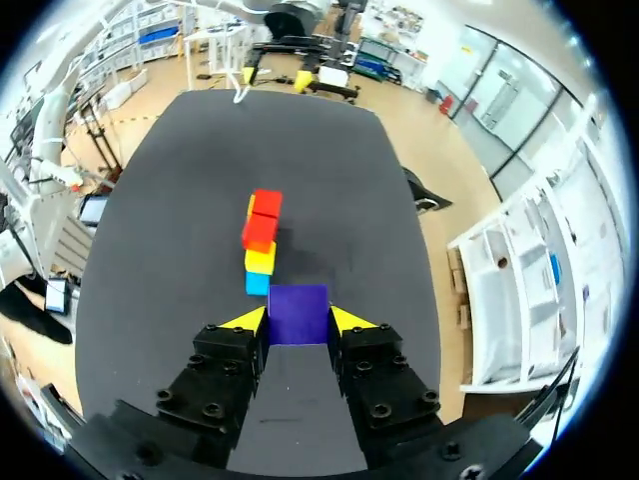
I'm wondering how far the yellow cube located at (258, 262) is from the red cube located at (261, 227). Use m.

around 0.047 m

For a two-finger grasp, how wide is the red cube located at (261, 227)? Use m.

around 0.032 m

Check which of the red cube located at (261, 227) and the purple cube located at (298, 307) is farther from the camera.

the red cube

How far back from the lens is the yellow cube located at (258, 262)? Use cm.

around 23.1 cm

